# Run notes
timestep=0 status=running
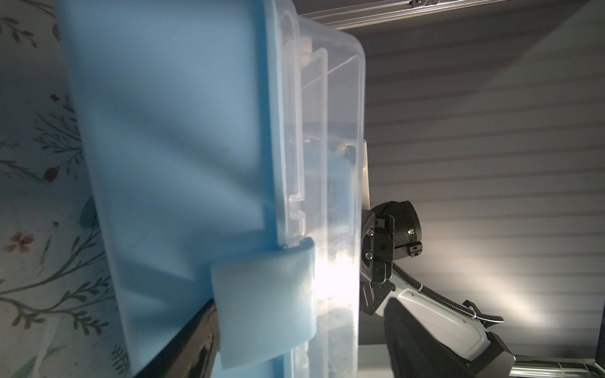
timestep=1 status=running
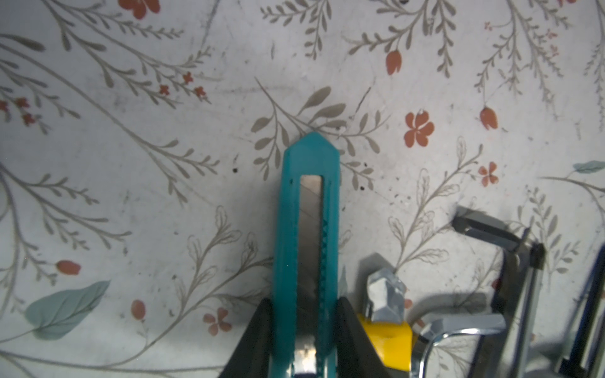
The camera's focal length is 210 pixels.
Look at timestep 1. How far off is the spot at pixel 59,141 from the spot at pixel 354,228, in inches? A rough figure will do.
5 in
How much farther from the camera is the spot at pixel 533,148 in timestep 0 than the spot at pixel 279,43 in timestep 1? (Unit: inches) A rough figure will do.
20 in
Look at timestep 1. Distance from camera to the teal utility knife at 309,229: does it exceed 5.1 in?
no
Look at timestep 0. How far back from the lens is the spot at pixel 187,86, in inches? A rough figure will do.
3 in
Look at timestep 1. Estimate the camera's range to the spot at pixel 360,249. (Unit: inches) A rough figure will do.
4 in
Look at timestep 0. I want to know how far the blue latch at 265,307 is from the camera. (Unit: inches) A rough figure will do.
4 in
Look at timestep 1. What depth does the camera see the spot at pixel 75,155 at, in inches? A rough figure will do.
3 in
